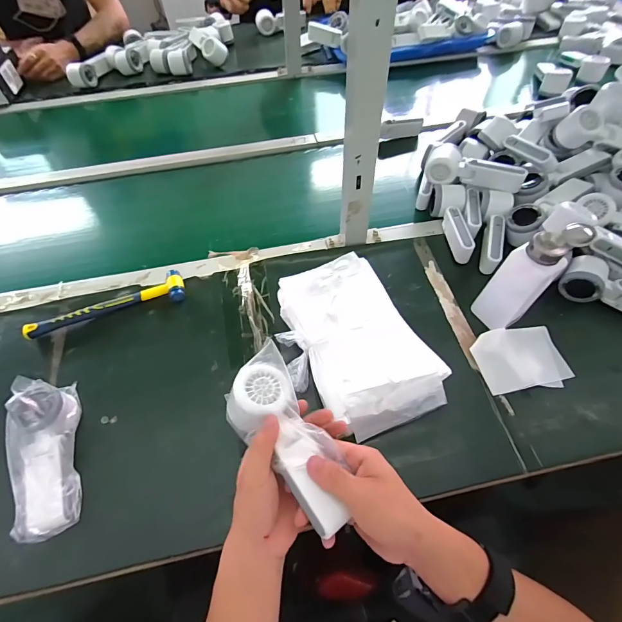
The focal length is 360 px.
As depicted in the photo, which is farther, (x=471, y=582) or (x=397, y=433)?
(x=397, y=433)

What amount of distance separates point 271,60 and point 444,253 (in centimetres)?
99.5

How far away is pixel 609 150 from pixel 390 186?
385mm

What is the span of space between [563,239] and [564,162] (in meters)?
0.333

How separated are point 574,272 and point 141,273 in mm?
714

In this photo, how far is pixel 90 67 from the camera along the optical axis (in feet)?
3.242

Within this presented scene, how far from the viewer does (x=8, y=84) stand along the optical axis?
0.965m

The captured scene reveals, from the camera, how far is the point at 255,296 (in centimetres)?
58.4

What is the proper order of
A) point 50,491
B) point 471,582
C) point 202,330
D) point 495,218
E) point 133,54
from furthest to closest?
point 133,54 > point 495,218 > point 202,330 > point 50,491 > point 471,582

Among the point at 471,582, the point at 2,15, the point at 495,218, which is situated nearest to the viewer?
the point at 471,582

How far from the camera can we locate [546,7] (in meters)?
1.132

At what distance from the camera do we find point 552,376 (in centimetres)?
51.1

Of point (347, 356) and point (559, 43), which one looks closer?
point (347, 356)

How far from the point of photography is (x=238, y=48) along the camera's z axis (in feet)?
3.993

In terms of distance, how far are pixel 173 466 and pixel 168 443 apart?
0.105ft

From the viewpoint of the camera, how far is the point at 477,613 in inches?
12.00

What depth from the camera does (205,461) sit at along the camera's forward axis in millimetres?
504

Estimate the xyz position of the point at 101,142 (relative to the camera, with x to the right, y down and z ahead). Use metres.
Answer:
(-0.874, -0.700, 1.489)

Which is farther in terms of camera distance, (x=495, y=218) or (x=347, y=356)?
(x=495, y=218)

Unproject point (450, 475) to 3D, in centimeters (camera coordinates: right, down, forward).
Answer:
(17.6, 20.7, 45.0)

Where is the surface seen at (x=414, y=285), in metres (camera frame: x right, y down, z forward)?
(0.172, -0.042, 0.596)

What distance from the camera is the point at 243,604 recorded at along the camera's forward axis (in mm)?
315

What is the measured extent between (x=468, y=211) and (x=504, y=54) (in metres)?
0.779
